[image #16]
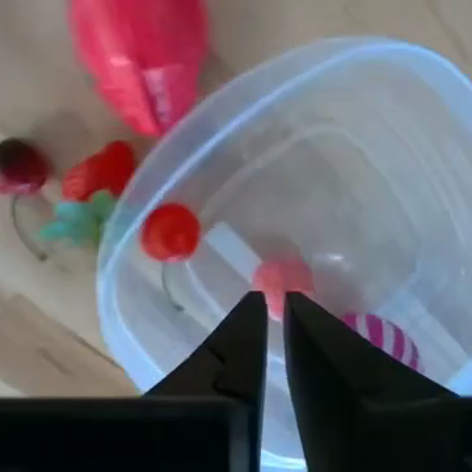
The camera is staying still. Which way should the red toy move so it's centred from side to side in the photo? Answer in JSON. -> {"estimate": "right"}
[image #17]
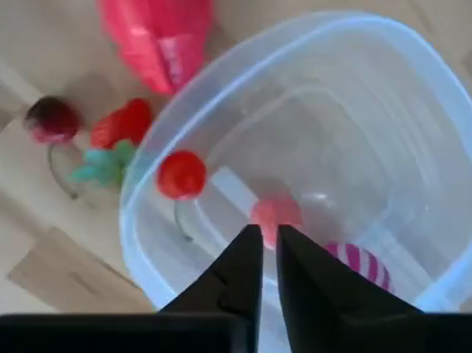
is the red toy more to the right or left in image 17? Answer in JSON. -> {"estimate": "left"}
